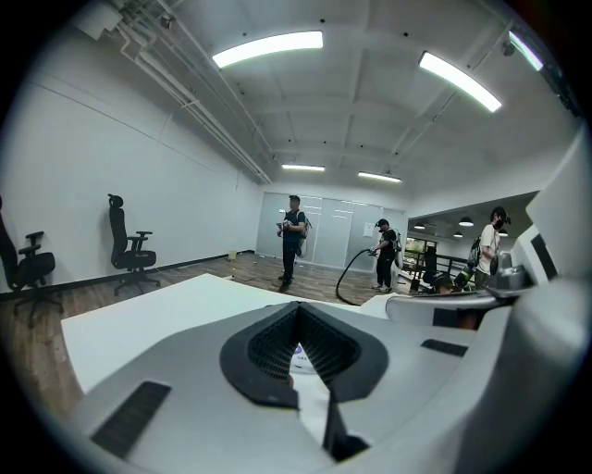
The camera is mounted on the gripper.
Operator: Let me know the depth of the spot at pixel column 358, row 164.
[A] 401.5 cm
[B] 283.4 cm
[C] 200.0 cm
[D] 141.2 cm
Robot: A
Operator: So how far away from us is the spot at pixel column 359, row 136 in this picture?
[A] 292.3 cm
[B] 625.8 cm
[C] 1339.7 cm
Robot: A
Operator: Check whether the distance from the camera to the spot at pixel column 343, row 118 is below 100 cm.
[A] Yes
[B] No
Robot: B
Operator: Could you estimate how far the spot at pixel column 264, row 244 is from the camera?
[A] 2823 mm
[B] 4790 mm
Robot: B
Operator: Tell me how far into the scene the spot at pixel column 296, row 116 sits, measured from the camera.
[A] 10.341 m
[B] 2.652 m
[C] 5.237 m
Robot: B
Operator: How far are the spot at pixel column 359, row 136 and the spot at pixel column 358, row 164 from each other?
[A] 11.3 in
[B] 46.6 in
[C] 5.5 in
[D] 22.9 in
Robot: B
